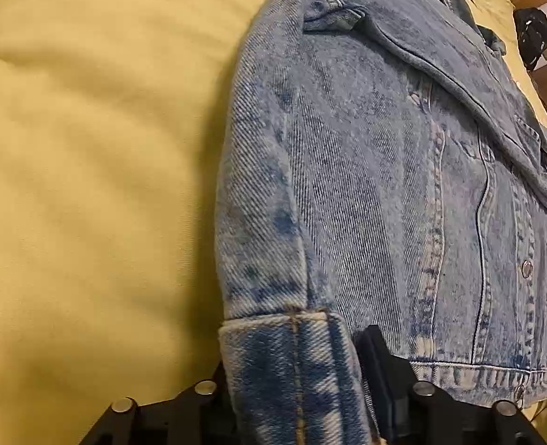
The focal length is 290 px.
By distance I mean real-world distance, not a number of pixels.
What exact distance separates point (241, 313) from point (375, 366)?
0.151ft

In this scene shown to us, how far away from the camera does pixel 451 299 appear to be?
0.462 ft

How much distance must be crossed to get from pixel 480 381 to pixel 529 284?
134mm

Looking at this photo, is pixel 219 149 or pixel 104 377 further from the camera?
pixel 219 149

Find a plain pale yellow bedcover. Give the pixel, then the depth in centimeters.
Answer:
(77, 176), 9.6 centimeters

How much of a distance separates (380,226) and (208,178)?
8.5 centimetres

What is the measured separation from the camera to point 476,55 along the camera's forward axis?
0.783ft

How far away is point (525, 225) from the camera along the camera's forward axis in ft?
0.68

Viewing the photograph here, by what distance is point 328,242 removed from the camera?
12.7 cm

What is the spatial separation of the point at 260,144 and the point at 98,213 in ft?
0.22

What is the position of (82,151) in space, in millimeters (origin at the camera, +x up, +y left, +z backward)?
(31, 79, -98)

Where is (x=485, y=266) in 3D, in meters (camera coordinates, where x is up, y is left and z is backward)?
(-0.027, -0.149, -0.164)

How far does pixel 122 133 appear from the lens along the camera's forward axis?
0.10 m

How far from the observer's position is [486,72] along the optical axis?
0.24 metres

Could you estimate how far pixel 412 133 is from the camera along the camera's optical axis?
0.17m

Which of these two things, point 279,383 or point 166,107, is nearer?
point 279,383

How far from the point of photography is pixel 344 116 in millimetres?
151

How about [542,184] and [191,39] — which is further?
[542,184]
